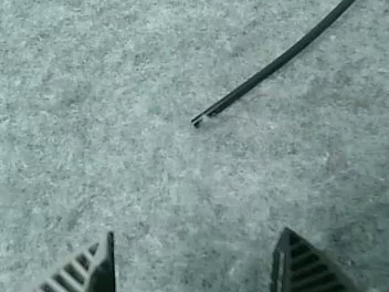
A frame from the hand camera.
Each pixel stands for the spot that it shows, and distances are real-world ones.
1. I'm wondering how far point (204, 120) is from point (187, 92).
About 1.5 centimetres
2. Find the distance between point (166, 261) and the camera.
About 17.1 centimetres
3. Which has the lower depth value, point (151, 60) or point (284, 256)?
Point (284, 256)
